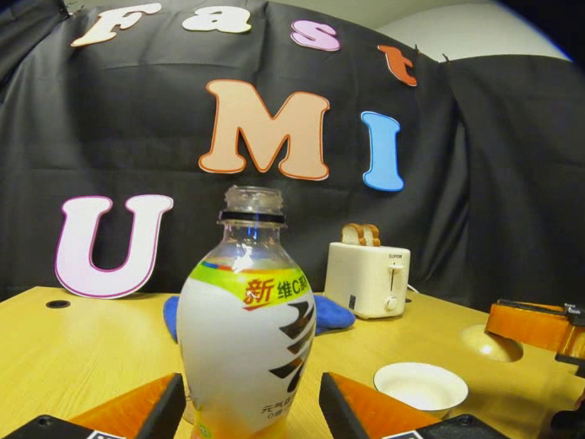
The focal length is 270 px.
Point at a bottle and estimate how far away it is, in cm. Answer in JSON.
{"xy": [244, 317], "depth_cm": 9.7}
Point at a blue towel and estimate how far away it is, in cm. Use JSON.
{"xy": [334, 317], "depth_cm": 43.2}
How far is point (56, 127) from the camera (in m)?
0.491
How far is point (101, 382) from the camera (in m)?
0.220
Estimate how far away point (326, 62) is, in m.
0.687
